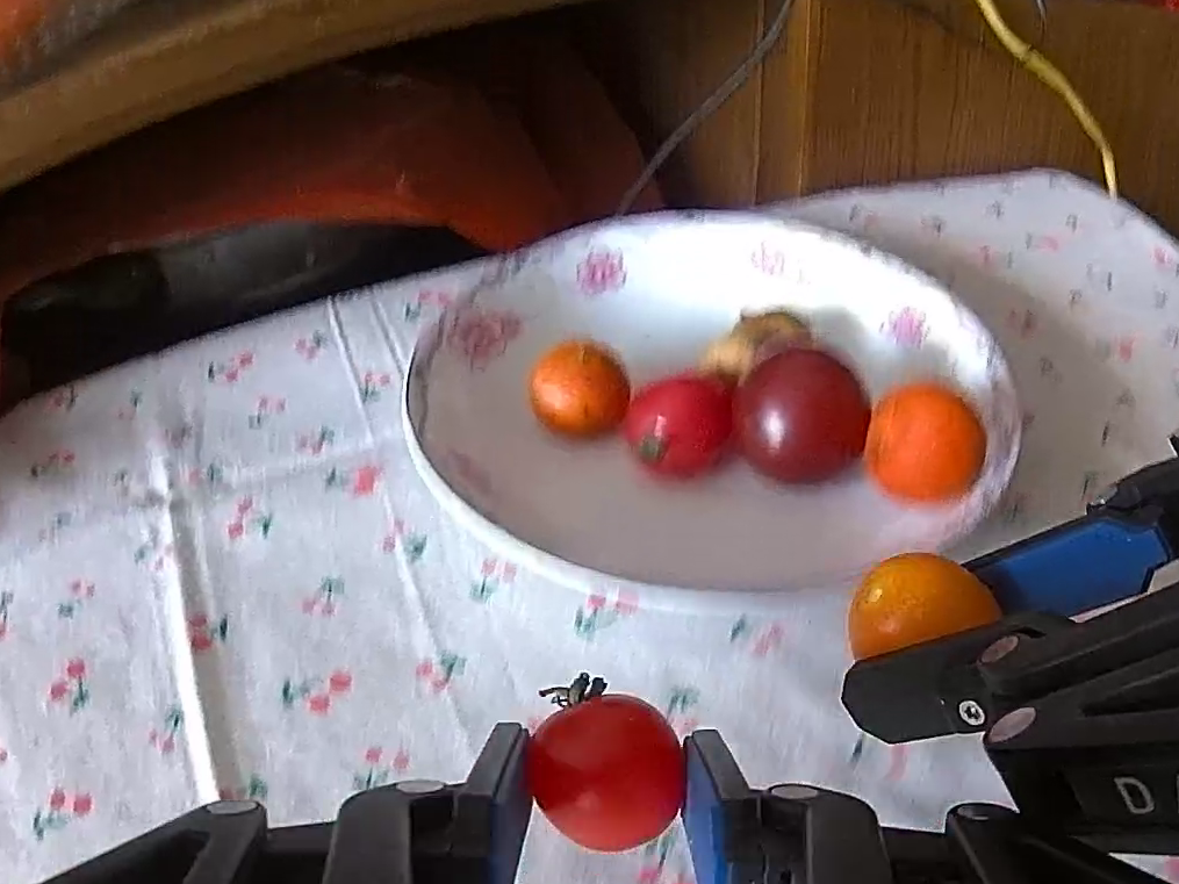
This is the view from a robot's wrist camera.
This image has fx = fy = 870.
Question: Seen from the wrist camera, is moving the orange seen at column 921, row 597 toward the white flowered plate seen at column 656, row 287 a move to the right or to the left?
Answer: left

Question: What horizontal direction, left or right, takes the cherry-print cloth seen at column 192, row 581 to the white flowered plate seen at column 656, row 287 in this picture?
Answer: right

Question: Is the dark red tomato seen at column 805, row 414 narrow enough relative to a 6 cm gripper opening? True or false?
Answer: true

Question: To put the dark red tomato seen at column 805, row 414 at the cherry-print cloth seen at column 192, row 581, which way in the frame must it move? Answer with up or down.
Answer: down

